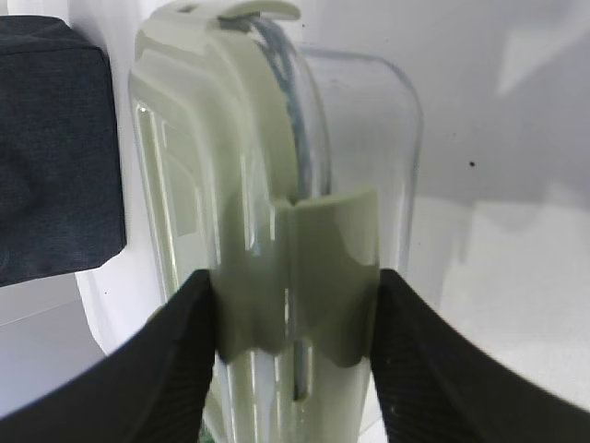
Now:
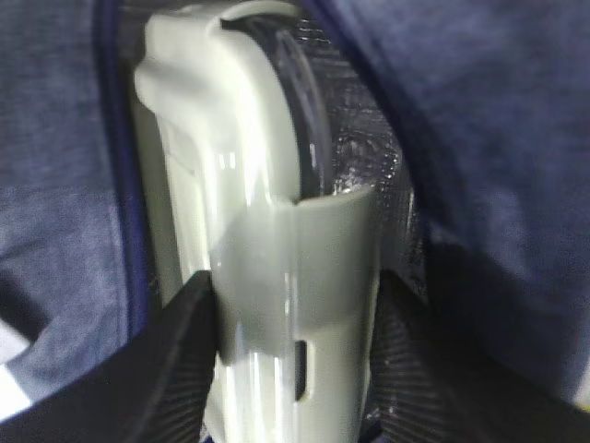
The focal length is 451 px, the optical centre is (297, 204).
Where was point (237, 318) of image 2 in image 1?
moved
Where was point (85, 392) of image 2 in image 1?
on the gripper
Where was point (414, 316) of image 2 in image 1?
on the gripper
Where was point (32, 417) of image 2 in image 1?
on the gripper
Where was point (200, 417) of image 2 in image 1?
on the gripper
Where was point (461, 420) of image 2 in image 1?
on the gripper
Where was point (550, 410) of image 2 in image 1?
on the gripper
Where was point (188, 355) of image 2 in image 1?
on the gripper
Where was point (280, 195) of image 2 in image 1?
moved
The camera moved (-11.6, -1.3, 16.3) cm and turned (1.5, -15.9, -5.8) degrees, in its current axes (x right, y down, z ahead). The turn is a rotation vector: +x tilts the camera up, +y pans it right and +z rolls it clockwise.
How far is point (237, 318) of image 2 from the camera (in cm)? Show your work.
In image 1: it moved, so can't triangulate
Depth by eye ≈ 10.0 cm
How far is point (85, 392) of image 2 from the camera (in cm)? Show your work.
In image 1: it moves with the camera, so can't triangulate
Depth by eye ≈ 6.7 cm
